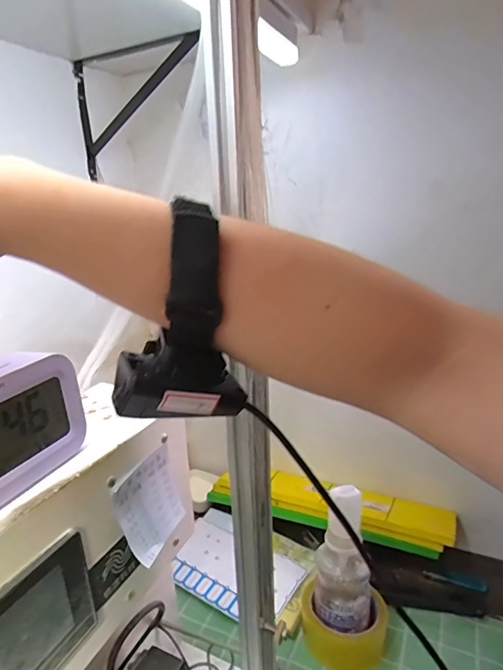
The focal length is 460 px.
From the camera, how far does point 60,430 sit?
31.0 centimetres

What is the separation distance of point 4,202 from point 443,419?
0.758ft

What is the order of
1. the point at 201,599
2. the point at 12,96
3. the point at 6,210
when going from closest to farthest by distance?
the point at 6,210
the point at 12,96
the point at 201,599

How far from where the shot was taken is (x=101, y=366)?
40.3cm

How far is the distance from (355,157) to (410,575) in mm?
587

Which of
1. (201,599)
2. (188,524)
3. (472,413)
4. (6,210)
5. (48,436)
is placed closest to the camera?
(6,210)

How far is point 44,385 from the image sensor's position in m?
0.298

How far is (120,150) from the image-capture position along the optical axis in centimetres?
76.2

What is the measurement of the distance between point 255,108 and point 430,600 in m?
0.612

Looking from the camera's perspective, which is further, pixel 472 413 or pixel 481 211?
pixel 481 211

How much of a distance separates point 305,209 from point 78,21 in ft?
1.238

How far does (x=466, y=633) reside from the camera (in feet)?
1.815

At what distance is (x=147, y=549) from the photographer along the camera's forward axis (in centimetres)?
35.2

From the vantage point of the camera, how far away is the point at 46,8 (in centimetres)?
56.9

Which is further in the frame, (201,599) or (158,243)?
(201,599)

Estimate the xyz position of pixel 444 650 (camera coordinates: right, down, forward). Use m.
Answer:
(0.226, 0.372, 0.533)

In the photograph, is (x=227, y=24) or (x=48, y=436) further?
(x=48, y=436)

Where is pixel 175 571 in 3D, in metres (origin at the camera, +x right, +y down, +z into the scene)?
(-0.111, 0.345, 0.637)

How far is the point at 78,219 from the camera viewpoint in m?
0.205

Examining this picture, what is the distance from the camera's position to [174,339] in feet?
0.744

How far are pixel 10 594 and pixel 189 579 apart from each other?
424 millimetres

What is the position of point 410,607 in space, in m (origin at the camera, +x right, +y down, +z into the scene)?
(0.202, 0.353, 0.584)

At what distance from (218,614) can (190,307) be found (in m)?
0.519
